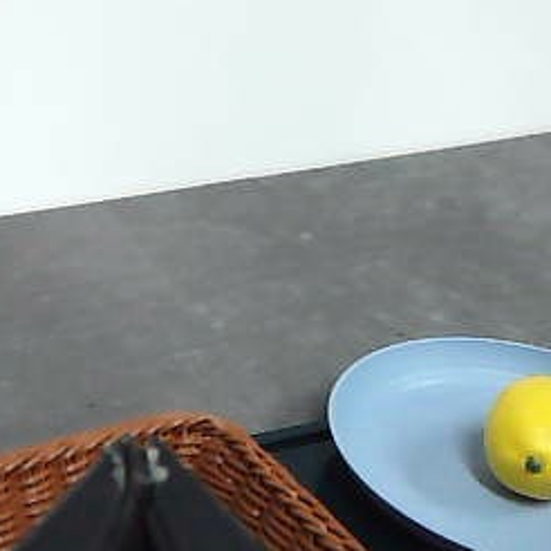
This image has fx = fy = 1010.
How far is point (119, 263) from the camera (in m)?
0.753
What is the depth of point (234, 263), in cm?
75.6
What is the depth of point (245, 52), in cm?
84.1
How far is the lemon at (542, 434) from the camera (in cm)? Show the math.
True span: about 6.1 cm
Edge pixels: (542, 377), (542, 498)
Span in pixels = 498 - 377 = 121 px
Depth = focal length * true span / span in pixels = 1010 * 6.1 / 121 = 50.9 cm
